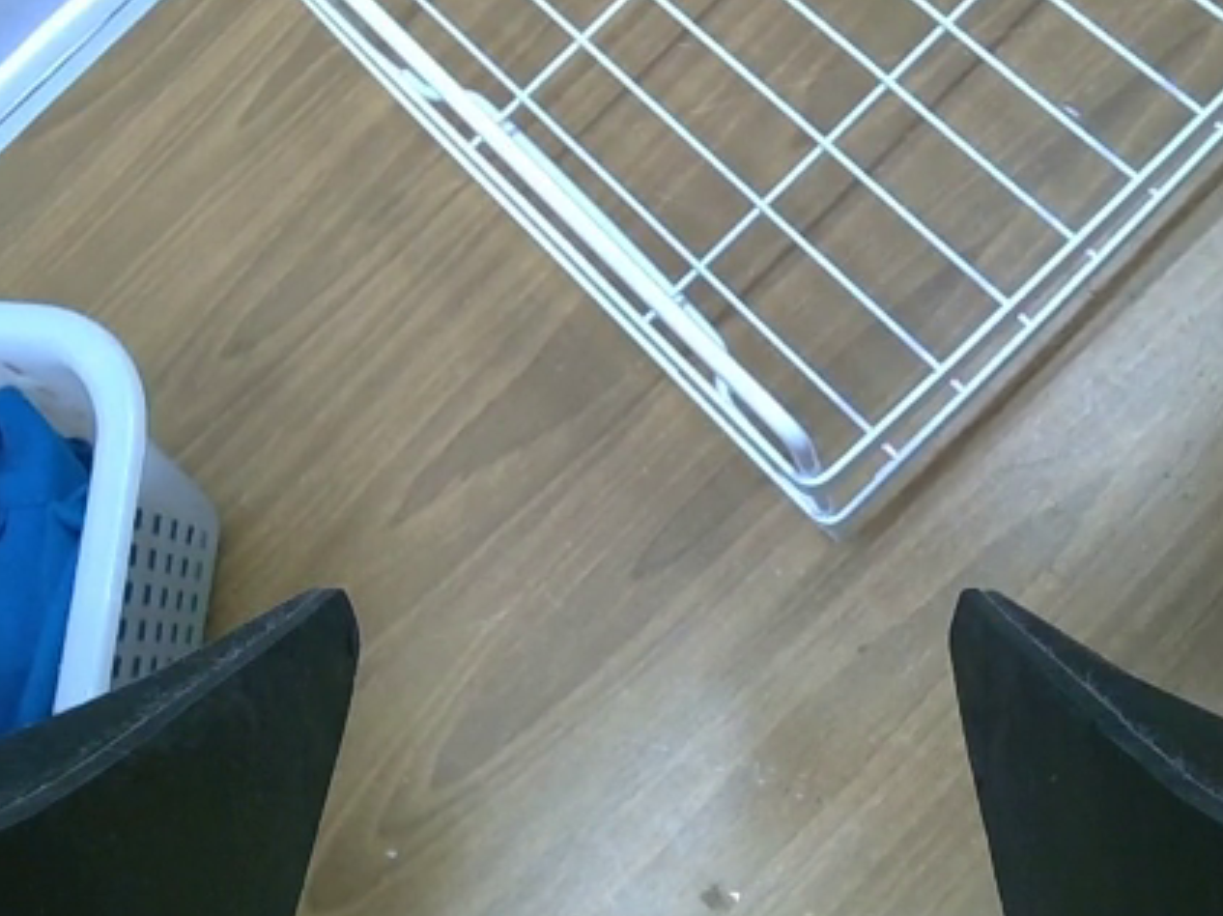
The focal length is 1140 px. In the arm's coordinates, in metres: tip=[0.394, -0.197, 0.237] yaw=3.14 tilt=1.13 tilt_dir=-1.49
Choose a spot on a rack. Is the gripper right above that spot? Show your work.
Rack: pixel (827, 85)
Going straight down, the gripper lands at: (804, 701)
Gap right in the picture ≈ 0.016 m
Gap up in the picture ≈ 0.209 m
Picture right, in the arm's axes = (cos(yaw), sin(yaw)) = (cos(3.14), sin(3.14)) = (-1.000, 0.002)
Picture up, in the arm's axes = (-sin(yaw), cos(yaw)) = (-0.002, -1.000)
Move = gap right × picture right + gap up × picture up = 0.016 × (-1.000, 0.002) + 0.209 × (-0.002, -1.000) = (-0.016, -0.209) m
Target = tip + move = (0.394, -0.197) + (-0.016, -0.209) = (0.378, -0.406) m
Distance to move = √((-0.016)² + (-0.209)²) = 0.210 m
Lined up (within 0.02 m)? 0.210 ≥ 0.02, so no
